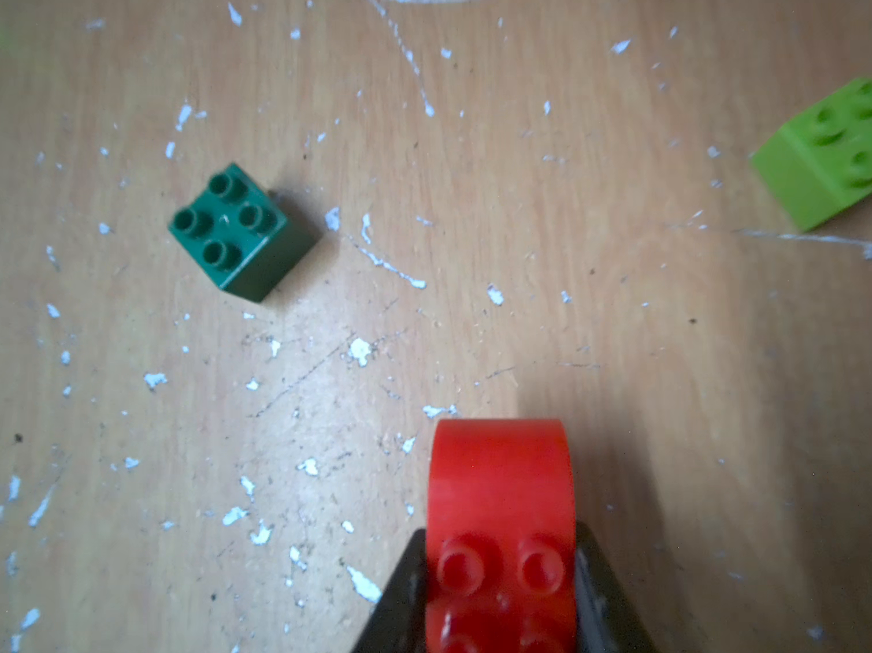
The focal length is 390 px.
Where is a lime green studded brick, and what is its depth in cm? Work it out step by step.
Location: (848, 144)
Edge pixels: (813, 106), (869, 193)
Size in pixels = sqrt((869 - 813)^2 + (193 - 106)^2) = 103 px
Actual size ≈ 3.1 cm
Distance from the camera = focal length * actual size / size in pixels = 390 * 3.1 / 103 = 11.7 cm
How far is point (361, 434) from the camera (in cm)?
13.6
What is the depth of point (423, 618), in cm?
7.4
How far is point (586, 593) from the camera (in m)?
0.071
